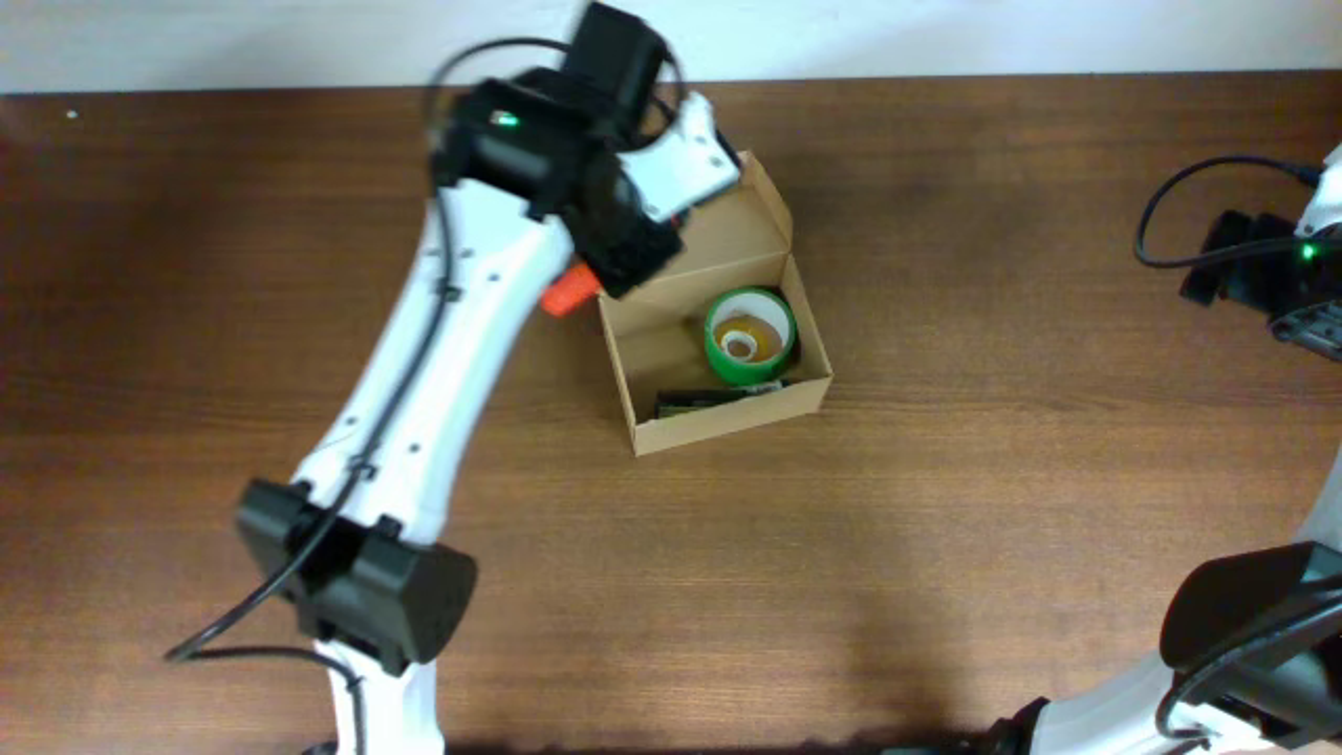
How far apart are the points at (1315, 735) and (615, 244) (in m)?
0.478
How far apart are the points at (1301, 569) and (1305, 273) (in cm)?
27.4
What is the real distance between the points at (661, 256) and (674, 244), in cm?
1.2
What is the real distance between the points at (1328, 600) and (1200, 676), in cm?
9.3
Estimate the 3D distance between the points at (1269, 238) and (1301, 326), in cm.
6.3
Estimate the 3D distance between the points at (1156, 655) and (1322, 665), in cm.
10.9
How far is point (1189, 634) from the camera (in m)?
0.497
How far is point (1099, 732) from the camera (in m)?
0.604
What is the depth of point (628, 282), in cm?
65.3
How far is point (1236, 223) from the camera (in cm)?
67.8
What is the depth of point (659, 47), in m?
0.566
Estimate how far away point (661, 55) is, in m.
0.571
